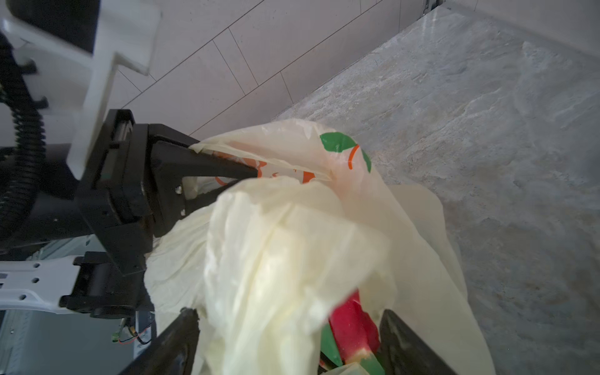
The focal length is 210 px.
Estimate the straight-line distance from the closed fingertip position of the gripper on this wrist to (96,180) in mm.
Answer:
120

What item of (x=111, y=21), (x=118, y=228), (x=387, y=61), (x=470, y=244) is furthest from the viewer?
(x=387, y=61)

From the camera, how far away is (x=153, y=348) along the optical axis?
0.231 ft

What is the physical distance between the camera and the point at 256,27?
0.425m

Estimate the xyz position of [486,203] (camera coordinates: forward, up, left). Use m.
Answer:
(0.277, -0.009, -0.257)

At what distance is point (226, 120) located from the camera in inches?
21.27

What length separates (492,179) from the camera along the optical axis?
0.286 m

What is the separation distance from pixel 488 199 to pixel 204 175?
0.348 meters

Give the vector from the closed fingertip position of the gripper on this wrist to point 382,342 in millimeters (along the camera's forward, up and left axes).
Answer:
(-4, -9, -39)

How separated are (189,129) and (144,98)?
103 mm

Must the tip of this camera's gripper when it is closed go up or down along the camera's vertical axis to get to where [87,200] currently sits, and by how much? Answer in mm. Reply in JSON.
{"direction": "up", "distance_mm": 49}

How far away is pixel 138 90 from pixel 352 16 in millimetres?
481

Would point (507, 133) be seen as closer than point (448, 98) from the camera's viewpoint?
Yes

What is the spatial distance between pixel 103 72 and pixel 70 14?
0.064 ft

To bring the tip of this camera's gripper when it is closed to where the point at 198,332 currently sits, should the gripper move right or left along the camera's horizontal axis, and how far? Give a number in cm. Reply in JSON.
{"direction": "left", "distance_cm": 4.2}

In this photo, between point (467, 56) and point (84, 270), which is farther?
point (467, 56)

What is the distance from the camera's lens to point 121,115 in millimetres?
152

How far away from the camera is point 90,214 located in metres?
0.105

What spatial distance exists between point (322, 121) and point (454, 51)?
0.268 metres

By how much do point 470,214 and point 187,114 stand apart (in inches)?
22.39

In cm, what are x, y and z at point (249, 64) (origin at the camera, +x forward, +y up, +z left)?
(46.9, 27.4, 9.5)

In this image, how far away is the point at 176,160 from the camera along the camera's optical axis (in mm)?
137

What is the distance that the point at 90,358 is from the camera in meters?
0.416

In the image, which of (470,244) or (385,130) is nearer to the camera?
(470,244)

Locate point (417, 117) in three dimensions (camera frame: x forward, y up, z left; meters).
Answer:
(0.368, 0.128, -0.220)

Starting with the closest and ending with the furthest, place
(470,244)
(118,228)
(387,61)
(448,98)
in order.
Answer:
(118,228) → (470,244) → (448,98) → (387,61)

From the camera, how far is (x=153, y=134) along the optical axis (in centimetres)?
14.7
